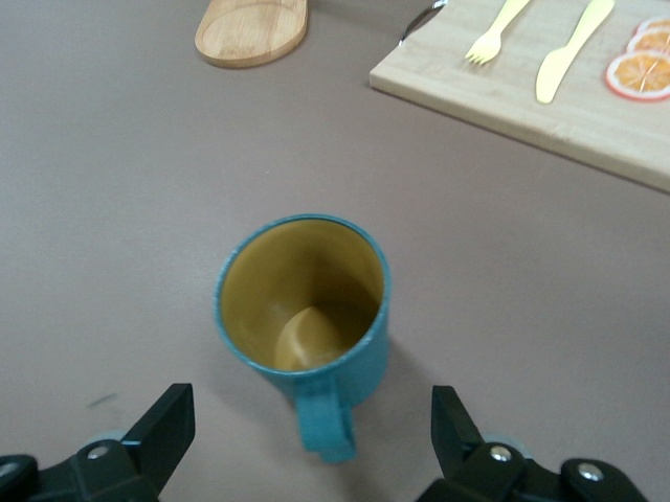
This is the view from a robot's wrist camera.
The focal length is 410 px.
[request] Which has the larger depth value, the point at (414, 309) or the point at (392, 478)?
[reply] the point at (414, 309)
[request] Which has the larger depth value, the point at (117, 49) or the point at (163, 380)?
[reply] the point at (117, 49)
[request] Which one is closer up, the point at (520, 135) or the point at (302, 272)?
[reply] the point at (302, 272)
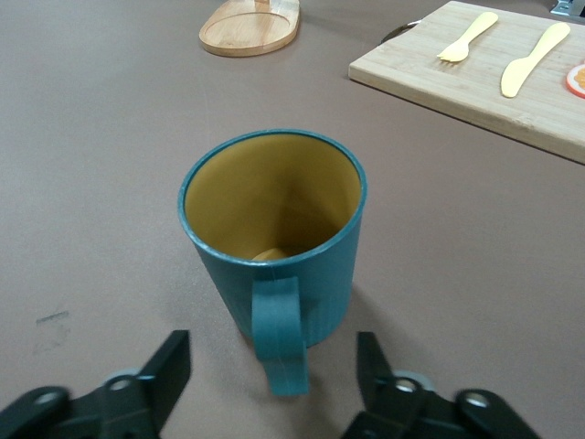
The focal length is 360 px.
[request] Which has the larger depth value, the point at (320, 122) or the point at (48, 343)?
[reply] the point at (320, 122)
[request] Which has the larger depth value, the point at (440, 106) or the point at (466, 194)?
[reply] the point at (440, 106)
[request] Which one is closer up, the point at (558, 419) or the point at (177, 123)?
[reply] the point at (558, 419)
